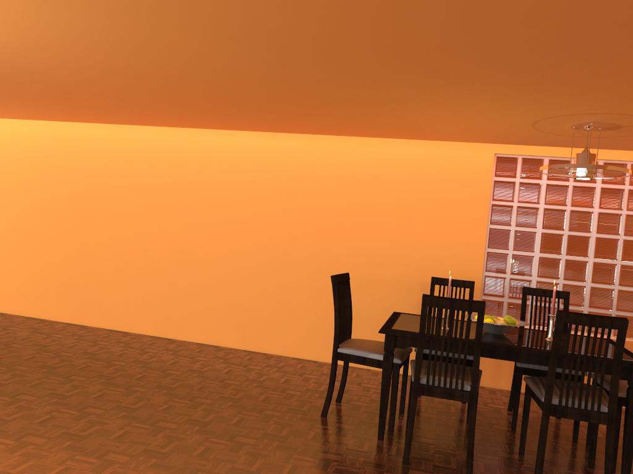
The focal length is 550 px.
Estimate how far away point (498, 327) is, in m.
2.947
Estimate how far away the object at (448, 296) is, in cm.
296.3
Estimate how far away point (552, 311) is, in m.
2.894
